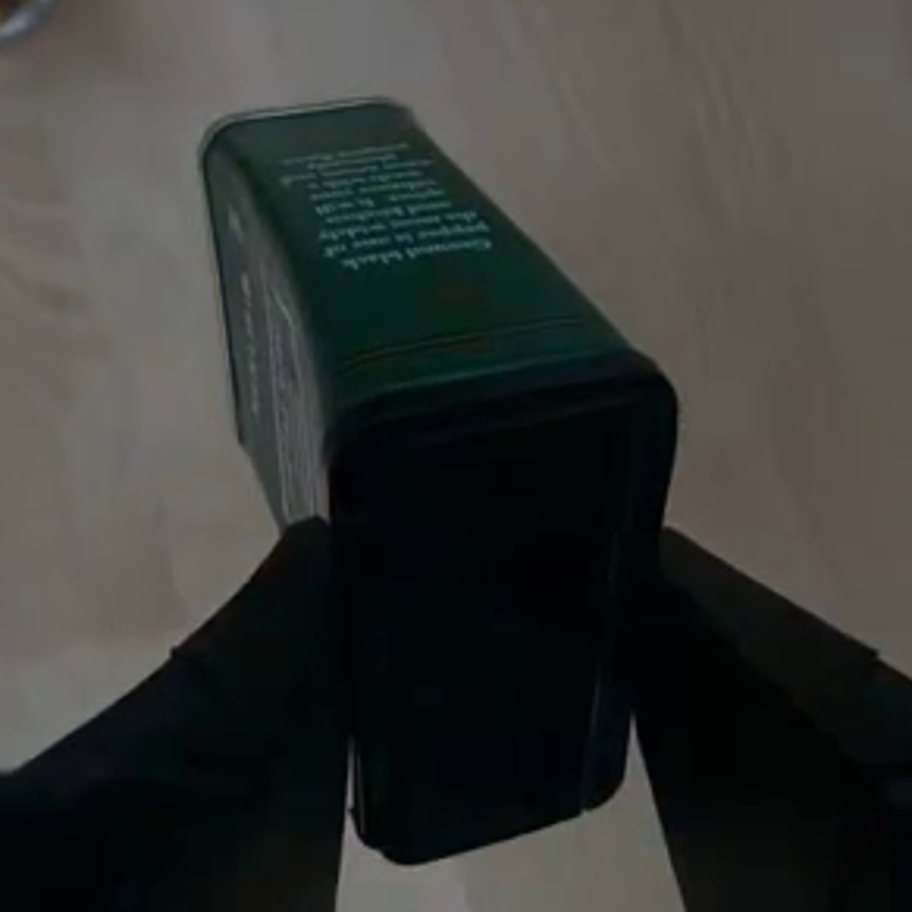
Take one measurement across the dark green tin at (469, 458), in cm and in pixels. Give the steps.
Actual span ~ 9.4 cm
Edge pixels: (362, 102), (577, 813)
Apparent span = sqrt((577 - 362)**2 + (813 - 102)**2) = 743 px
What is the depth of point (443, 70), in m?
0.21
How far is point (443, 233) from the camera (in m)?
0.11
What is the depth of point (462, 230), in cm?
10.7
